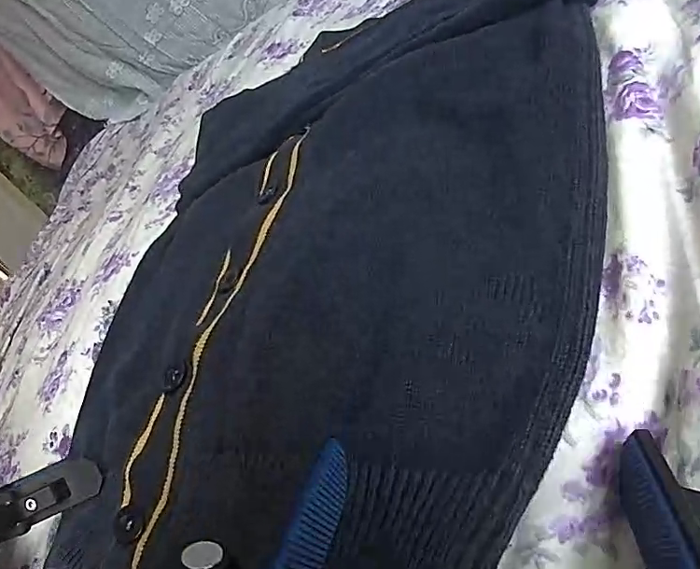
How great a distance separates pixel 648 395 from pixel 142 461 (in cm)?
18.2

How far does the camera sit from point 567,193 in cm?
14.5

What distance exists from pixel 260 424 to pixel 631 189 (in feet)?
0.408

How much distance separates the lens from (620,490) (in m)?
0.094

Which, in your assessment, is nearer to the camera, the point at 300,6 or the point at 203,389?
the point at 203,389

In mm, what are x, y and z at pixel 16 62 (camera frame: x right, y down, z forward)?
(-911, -565, 1246)

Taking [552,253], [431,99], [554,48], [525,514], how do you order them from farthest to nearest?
[431,99] → [554,48] → [552,253] → [525,514]

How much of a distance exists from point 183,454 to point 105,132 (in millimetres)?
1186

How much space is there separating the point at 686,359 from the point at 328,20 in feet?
1.812

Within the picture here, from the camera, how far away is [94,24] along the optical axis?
100.1 cm

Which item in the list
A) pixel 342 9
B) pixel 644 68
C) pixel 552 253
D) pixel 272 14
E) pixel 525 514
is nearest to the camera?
pixel 525 514

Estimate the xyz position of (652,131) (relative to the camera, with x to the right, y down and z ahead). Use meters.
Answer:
(0.087, -0.047, 0.149)

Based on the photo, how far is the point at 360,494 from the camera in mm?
125

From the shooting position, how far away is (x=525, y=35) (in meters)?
0.220

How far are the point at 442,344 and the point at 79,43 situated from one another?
1212mm

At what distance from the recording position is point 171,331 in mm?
275

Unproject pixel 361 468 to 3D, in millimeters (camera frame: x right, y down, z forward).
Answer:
(2, 43, 131)

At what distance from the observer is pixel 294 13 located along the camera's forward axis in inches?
24.31

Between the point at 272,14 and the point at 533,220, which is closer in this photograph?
the point at 533,220

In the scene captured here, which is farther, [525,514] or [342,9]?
[342,9]

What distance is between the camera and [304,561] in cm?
8.8

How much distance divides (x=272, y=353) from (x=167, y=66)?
1046 mm

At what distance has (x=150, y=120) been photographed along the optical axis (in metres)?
0.999
